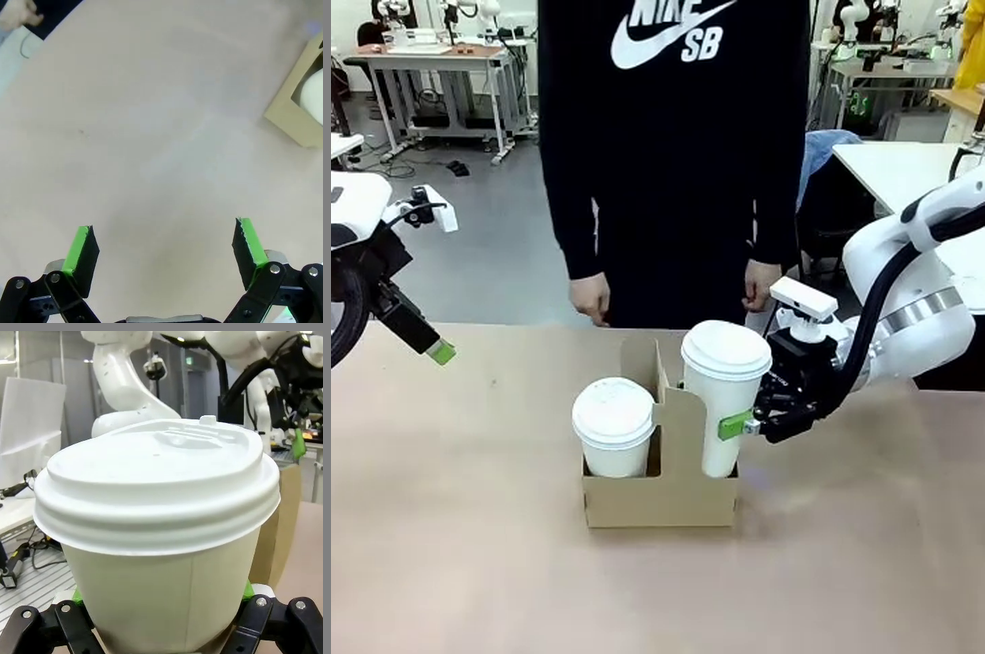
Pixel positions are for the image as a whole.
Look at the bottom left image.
- Estimate the camera's range to point x=301, y=420. Answer in millimetres.
- 353 millimetres
- From this vantage point, how far off is point x=63, y=399? Answer in millimetres.
- 1189 millimetres
- How much distance separates the camera from point x=24, y=506? Answer in millimetres.
- 863 millimetres
- How far off is point x=293, y=412 from whoever took this picture? Answer in millimetres.
- 341 millimetres
- So how far away from us is point x=4, y=532 in this picture? Answer in millimetres.
- 704 millimetres
- From this vantage point, how far off is point x=14, y=436? Answer in millimetres.
- 765 millimetres
- How far is point x=63, y=399 from point x=293, y=435? Answer in millimetres.
- 1160 millimetres
- Camera distance of point x=293, y=435? Answer in millimetres.
- 337 millimetres
